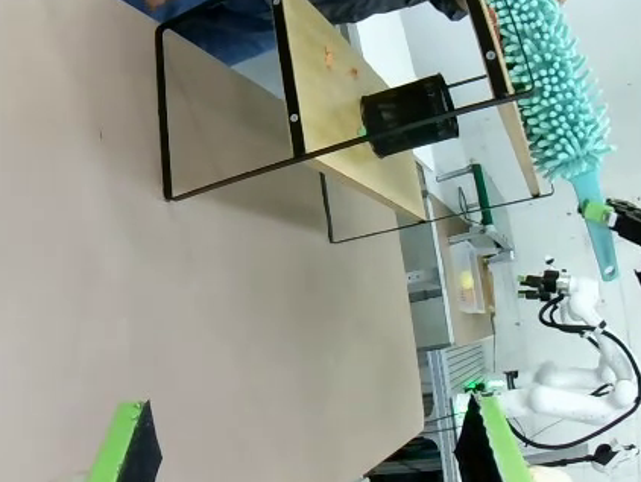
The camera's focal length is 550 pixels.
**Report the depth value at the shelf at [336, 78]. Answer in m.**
That's 0.59m.

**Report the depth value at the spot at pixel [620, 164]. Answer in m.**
That's 3.28m.

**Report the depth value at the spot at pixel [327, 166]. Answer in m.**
That's 0.51m.

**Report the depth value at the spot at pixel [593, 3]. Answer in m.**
That's 2.57m.

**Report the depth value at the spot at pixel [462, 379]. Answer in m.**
That's 2.27m.

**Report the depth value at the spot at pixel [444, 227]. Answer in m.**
That's 2.14m.

